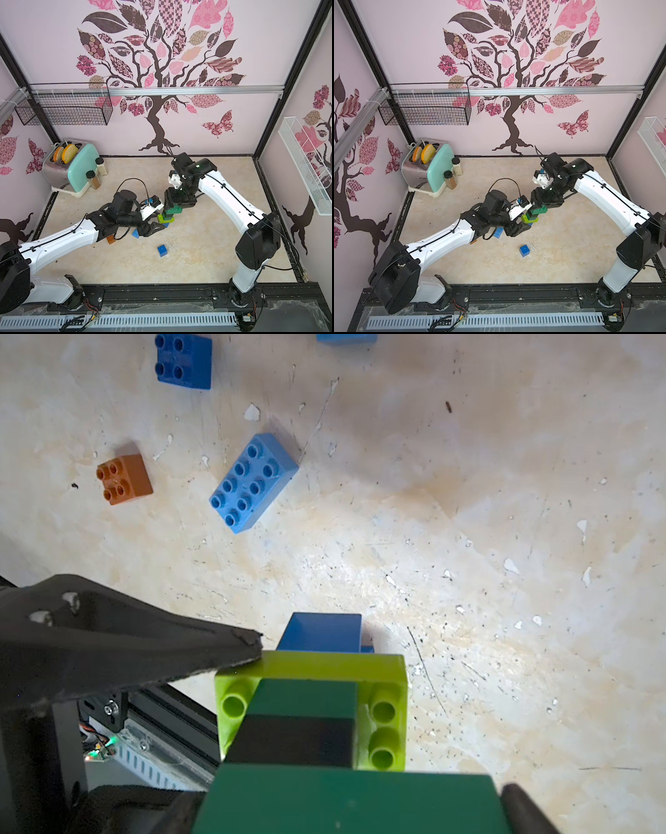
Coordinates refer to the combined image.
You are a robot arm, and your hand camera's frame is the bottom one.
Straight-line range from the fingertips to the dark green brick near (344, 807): 0.01 m.
